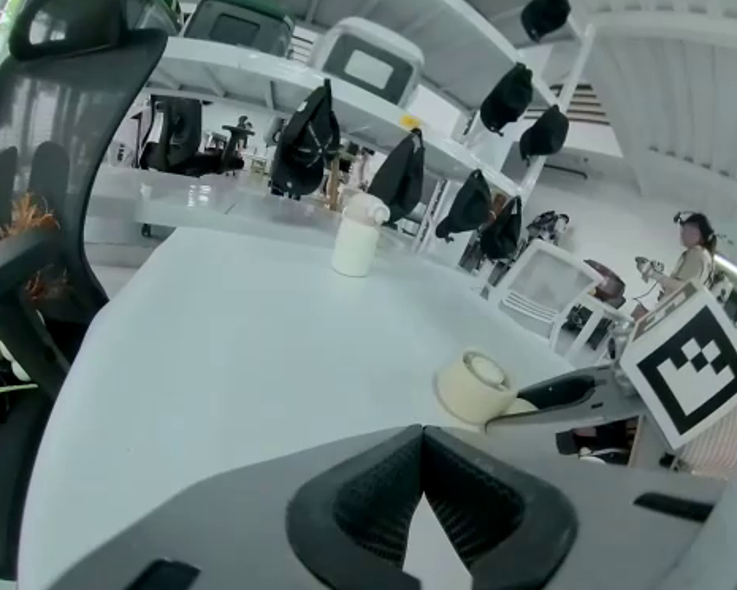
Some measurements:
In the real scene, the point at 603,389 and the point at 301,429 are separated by 21.7 cm, point to point.
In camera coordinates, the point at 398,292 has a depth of 42.1 cm.
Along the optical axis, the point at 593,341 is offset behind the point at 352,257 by 222.1 cm.
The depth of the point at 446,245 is 131.2 cm.
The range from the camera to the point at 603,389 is 11.4 cm.
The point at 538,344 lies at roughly 39.5 cm from the camera.
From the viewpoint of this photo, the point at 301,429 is 14.6 cm away.
